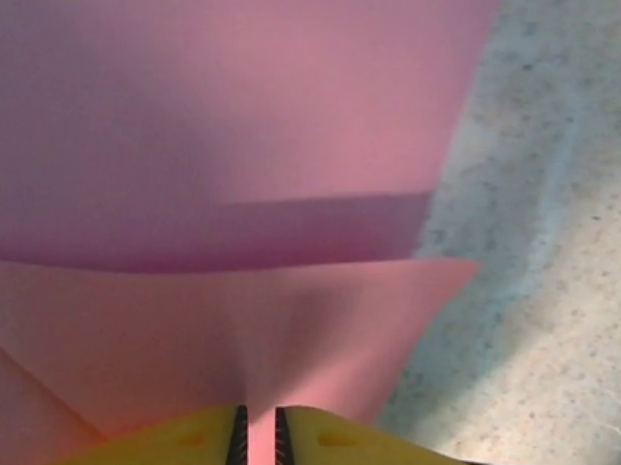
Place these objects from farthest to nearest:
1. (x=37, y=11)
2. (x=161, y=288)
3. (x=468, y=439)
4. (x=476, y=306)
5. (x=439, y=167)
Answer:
(x=468, y=439)
(x=476, y=306)
(x=439, y=167)
(x=161, y=288)
(x=37, y=11)

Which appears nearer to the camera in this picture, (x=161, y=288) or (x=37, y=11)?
(x=37, y=11)

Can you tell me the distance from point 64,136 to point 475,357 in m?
0.134

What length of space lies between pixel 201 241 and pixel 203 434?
0.084ft

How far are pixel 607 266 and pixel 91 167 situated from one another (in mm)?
203

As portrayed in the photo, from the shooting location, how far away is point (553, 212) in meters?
0.170

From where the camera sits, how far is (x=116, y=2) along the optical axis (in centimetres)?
6.3

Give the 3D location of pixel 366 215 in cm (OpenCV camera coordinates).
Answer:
(1.0, -0.3, 10.9)

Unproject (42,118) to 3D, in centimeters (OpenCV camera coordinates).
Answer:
(-2.9, -1.2, 6.2)

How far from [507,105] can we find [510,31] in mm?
16

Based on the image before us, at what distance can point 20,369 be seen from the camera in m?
0.071

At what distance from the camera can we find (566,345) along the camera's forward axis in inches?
8.75

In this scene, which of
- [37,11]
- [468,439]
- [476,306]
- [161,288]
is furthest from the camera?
[468,439]

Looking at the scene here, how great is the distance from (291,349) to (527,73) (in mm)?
78

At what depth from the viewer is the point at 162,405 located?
0.295 feet

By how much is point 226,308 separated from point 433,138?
0.171 ft

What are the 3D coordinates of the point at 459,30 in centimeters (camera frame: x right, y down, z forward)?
(2.6, -3.6, 10.9)

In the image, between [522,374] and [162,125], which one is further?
[522,374]

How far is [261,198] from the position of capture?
0.292 ft

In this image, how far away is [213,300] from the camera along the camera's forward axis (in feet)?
0.293

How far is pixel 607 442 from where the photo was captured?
1.105ft

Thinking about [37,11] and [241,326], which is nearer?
[37,11]

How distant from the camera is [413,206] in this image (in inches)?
4.69
